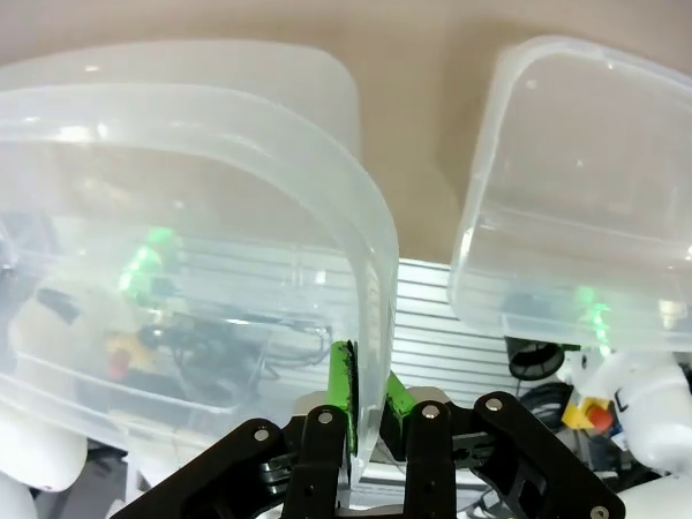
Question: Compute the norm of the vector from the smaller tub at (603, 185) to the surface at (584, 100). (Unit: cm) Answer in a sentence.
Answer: Taking depth into account, the smaller tub at (603, 185) and the surface at (584, 100) are 7.9 cm apart.

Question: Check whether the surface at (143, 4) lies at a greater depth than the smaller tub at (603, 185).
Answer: No

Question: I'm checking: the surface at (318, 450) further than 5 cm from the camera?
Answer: Yes

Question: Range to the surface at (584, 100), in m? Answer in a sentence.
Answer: Along the camera's viewing axis, the surface at (584, 100) is 0.273 m out.

